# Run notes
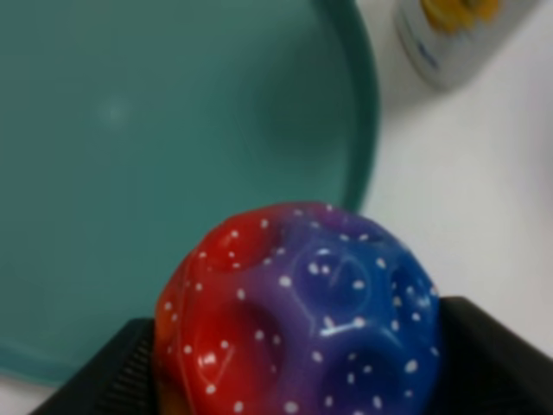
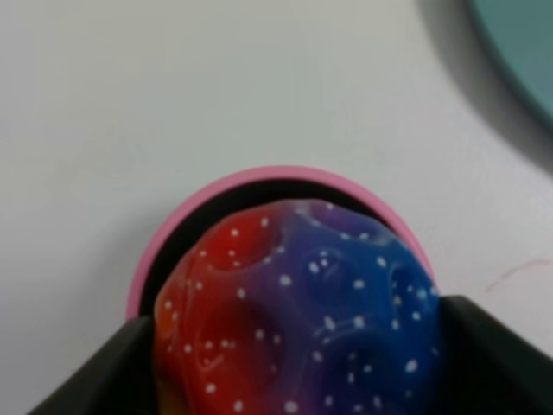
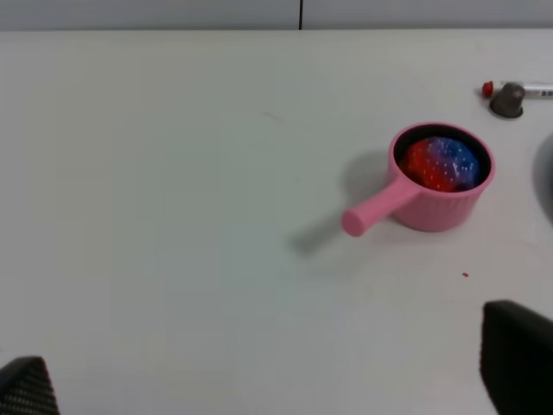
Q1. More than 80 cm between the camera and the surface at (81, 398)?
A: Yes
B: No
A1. B: No

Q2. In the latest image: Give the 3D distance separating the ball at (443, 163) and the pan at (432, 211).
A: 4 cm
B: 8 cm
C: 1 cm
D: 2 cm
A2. A: 4 cm

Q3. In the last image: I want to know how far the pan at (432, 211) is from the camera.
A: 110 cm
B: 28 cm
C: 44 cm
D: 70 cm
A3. C: 44 cm

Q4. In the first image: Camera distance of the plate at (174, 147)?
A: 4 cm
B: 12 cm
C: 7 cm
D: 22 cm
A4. D: 22 cm

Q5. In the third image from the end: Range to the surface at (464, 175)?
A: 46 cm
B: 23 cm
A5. B: 23 cm

